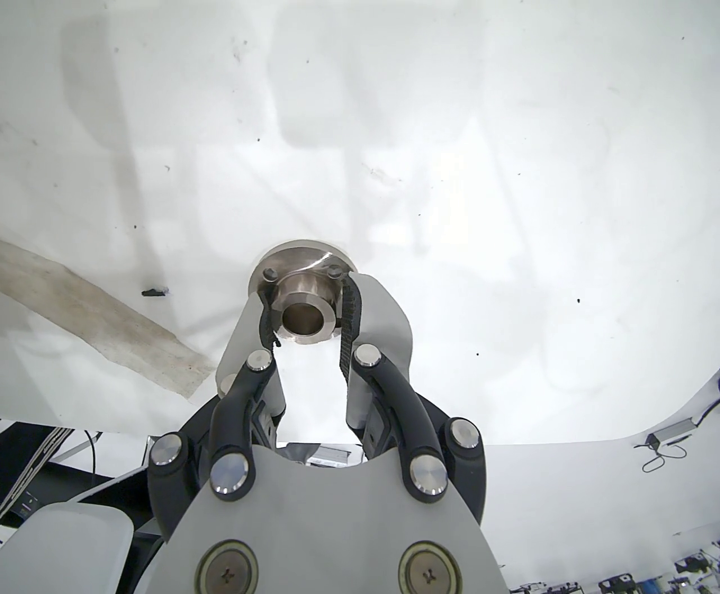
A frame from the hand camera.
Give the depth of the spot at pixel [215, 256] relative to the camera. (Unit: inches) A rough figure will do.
About 5 in.
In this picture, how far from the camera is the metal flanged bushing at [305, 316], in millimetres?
It's roughly 109 mm from the lens.
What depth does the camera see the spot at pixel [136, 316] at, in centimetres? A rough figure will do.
Roughly 15 cm.
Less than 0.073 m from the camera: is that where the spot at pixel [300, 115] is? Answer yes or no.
No
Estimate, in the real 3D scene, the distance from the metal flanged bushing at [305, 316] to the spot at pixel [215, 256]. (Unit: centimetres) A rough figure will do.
They're about 6 cm apart.
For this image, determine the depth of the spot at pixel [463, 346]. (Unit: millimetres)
That's 158 mm.
